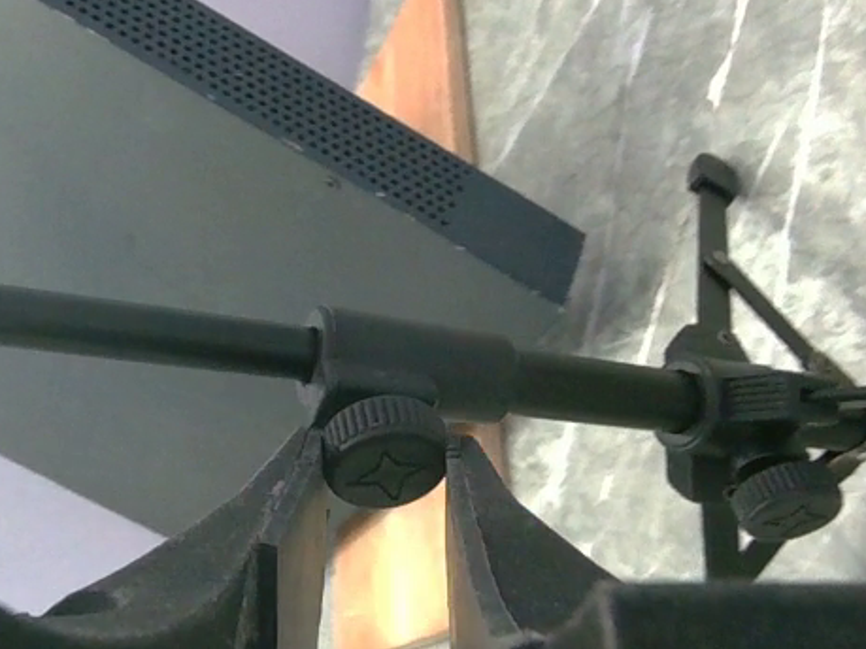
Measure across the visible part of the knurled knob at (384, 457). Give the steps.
True size ≈ 1.9 cm
Opposite edges: (384, 395), (384, 508)
Size in pixels = 508 - 395 = 113 px
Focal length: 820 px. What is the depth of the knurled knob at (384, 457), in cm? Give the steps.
Distance = focal length × true size / size in pixels = 820 × 1.9 / 113 = 13.8 cm
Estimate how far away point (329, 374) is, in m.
0.147
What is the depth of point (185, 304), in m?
0.385
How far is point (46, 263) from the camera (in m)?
0.395
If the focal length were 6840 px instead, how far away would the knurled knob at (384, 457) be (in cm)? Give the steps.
Distance = focal length × true size / size in pixels = 6840 × 1.9 / 113 = 115.0 cm
